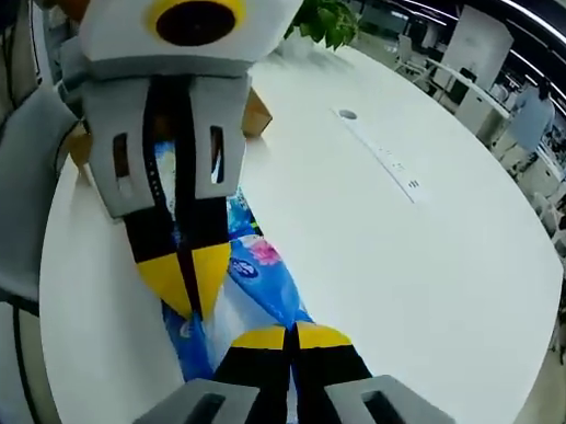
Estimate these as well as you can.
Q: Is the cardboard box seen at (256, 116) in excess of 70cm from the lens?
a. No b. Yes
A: a
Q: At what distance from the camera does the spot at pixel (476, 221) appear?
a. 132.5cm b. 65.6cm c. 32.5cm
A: c
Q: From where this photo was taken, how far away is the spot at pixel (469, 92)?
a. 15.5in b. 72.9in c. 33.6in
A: b
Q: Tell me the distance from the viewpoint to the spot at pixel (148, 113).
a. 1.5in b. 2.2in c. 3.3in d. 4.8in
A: c
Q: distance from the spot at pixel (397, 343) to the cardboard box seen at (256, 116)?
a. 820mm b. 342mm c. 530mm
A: b
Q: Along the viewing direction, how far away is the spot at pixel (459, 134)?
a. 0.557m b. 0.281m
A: a
